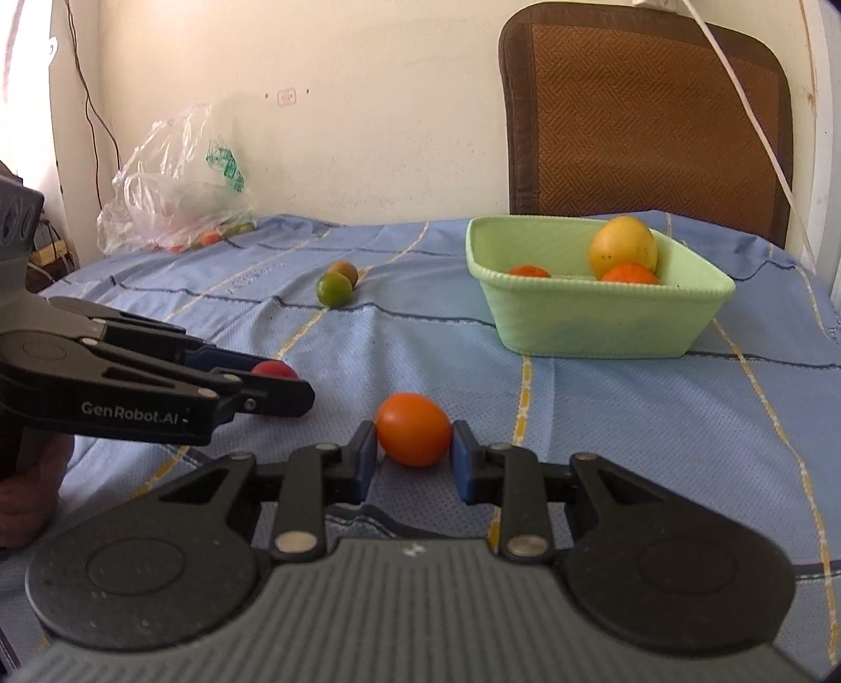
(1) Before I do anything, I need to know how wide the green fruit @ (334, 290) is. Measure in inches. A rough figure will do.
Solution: roughly 1 in
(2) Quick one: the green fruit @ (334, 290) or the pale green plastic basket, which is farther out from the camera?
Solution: I think the green fruit.
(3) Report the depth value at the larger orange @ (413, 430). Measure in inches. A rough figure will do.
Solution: Around 5 in.
